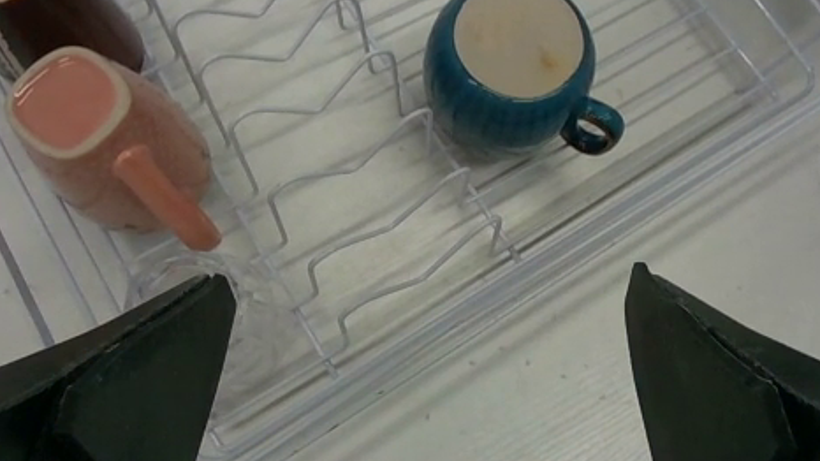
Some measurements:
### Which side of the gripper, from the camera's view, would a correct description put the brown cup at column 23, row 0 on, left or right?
left

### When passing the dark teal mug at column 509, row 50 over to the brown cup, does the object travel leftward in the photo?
yes

